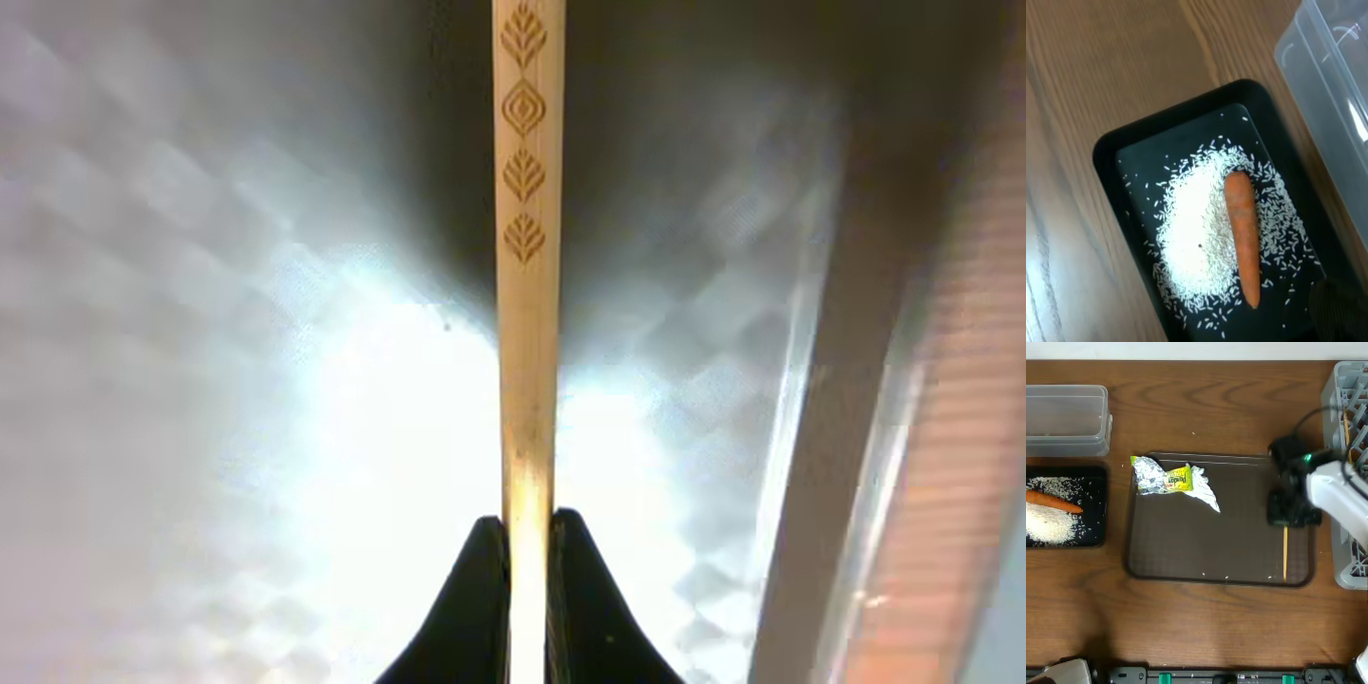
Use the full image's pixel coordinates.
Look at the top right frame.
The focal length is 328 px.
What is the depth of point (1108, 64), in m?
0.365
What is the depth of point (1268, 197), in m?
0.351
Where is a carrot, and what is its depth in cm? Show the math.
Location: (1240, 236)
Edges: (1236, 171), (1255, 308)
Size in the image = sqrt((1255 - 1236)^2 + (308 - 171)^2) = 138 px
Actual size ≈ 14.1 cm
Distance = focal length * actual size / size in the image = 328 * 14.1 / 138 = 33.5 cm
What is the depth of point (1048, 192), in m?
0.344
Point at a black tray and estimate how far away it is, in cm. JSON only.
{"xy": [1132, 186], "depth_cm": 34.6}
